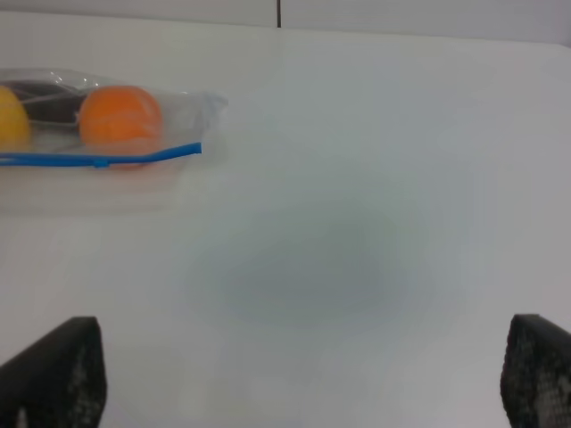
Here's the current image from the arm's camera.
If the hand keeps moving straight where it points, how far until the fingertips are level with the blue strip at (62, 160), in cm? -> about 33.4cm
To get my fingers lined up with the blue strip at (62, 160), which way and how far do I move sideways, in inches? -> left by 6.9in
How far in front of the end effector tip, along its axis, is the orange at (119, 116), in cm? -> about 37.5cm
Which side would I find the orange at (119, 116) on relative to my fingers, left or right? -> left
